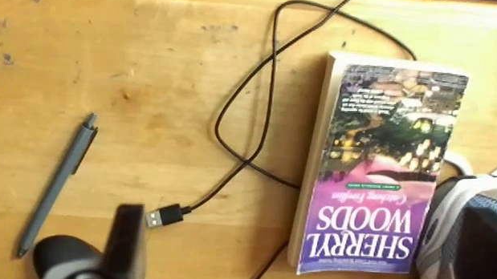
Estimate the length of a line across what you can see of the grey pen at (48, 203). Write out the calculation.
Physical span ~ 13.7 cm
Endpoints: (19, 257), (96, 115)
Span in pixels = sqrt((96 - 19)**2 + (257 - 115)**2) = 162 px
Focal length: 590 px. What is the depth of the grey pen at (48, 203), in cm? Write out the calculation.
Depth = focal length * physical span / span in pixels = 590 * 13.7 / 162 = 49.9 cm
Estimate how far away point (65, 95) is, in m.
0.453
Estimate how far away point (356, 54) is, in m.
0.437
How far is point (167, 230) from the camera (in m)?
0.499
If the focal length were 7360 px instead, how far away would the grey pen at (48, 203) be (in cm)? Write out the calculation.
Depth = focal length * physical span / span in pixels = 7360 * 13.7 / 162 = 622.4 cm
